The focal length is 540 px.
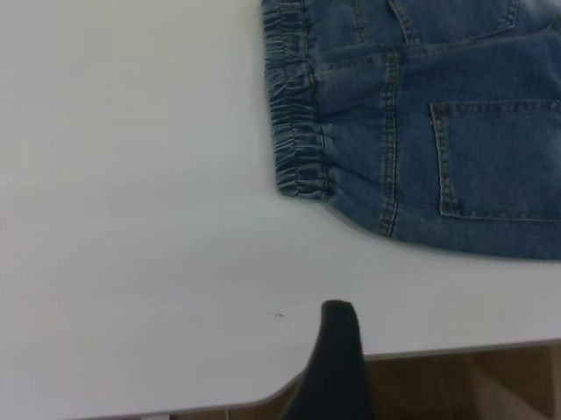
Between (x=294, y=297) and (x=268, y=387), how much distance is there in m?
0.068

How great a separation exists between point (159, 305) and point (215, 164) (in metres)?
0.136

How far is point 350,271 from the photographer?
41.6 centimetres

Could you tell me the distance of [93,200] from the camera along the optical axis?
455mm

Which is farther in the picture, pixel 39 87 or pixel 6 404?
pixel 39 87

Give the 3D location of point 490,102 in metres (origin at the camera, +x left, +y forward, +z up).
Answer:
(-0.178, 0.474, 0.100)

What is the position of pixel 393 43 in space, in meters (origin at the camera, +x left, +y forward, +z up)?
(-0.097, 0.492, 0.158)

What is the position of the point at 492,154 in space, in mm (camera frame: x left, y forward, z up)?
(-172, 452, 52)

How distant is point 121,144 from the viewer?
485 mm

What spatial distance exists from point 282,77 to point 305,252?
0.555ft

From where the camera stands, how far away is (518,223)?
42.4 cm

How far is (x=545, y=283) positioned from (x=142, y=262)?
12.15 inches

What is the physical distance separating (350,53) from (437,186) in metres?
0.148

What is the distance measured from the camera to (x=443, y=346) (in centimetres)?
38.3

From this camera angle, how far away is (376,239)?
430mm

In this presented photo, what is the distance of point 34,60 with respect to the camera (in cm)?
53.8

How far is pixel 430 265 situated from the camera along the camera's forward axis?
0.417m

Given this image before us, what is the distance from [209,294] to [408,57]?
274 millimetres

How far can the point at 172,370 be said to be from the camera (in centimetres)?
38.0
